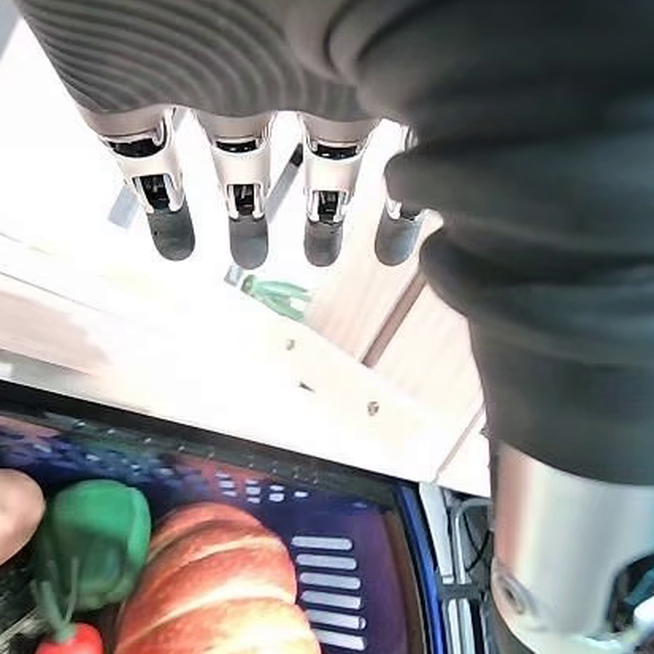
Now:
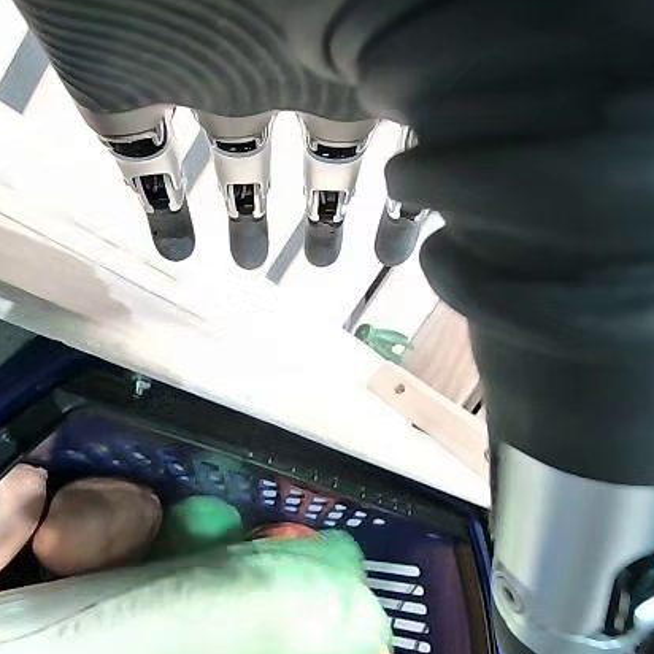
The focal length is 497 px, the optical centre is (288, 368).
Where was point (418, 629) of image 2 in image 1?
[353, 604]
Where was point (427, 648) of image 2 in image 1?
[363, 623]
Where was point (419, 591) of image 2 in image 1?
[352, 564]
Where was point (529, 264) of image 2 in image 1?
on the gripper
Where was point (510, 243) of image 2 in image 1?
on the gripper
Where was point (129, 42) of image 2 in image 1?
on the gripper
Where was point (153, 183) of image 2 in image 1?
on the gripper
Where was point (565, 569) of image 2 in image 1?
on the gripper
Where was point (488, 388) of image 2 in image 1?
on the gripper
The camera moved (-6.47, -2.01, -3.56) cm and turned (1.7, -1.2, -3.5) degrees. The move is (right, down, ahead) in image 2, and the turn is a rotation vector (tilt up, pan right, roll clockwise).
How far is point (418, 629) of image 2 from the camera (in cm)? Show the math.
Match in image 1: (353, 604)
Lens distortion: small
Without the rotation = (353, 604) rotated by (-1.7, 1.2, 3.5) degrees = (349, 627)
Disparity in x = 349 - 418 = -69 px
Pixels from centre = 349 - 288 = 61 px
Depth = (focal length * move right - pixels from centre * move ahead) / disparity = (497 * (-6.47) - 61 * (-3.56)) / (-69) = (-3215.59 - (-217.16)) / (-69) = -2998.43 / (-69) = 43.5 cm
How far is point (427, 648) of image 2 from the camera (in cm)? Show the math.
Match in image 1: (363, 623)
Lens distortion: small
Without the rotation = (363, 623) rotated by (-1.7, 1.2, 3.5) degrees = (358, 647)
Disparity in x = 358 - 427 = -69 px
Pixels from centre = 358 - 288 = 70 px
Depth = (focal length * move right - pixels from centre * move ahead) / disparity = (497 * (-6.47) - 70 * (-3.56)) / (-69) = (-3215.59 - (-249.2)) / (-69) = -2966.39 / (-69) = 43.0 cm
